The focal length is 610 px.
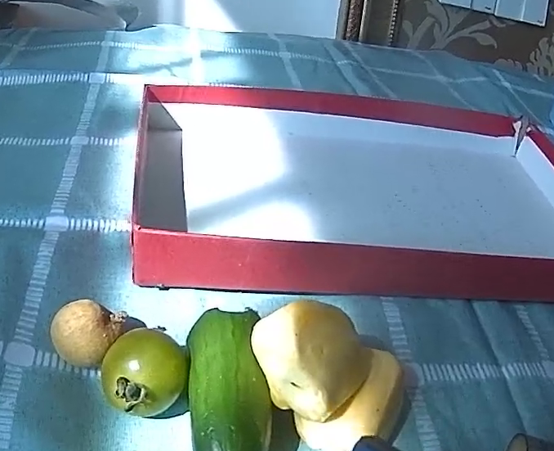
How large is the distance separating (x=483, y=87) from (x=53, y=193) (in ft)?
1.571

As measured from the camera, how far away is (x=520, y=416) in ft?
0.873

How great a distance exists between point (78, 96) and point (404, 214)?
268 mm

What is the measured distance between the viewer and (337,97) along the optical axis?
1.480 ft

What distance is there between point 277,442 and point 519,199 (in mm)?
292

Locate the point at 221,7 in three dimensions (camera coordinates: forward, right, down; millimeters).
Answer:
(796, -66, -297)

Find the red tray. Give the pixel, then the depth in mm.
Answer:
[381,264], 301 mm

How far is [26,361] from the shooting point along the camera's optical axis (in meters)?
0.237

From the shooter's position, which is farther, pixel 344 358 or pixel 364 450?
pixel 344 358

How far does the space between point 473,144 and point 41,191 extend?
0.333 meters

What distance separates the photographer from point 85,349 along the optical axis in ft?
0.770

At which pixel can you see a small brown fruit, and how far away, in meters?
(81, 332), 0.235 meters

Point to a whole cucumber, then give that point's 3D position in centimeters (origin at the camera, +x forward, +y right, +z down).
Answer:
[230,399], at (21.2, -1.6, 6.2)

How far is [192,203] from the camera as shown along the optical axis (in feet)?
1.171

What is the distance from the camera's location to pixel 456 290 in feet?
1.048

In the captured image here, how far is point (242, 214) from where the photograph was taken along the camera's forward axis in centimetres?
35.4

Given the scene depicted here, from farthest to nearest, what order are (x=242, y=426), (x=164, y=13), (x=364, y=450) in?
(x=164, y=13)
(x=242, y=426)
(x=364, y=450)

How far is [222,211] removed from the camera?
35.3 cm

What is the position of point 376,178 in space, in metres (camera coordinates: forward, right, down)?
(0.414, 0.068, -0.032)

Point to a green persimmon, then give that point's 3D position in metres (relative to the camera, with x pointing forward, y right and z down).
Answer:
[145, 371], at (0.217, -0.048, 0.054)

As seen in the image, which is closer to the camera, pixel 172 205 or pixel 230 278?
pixel 230 278
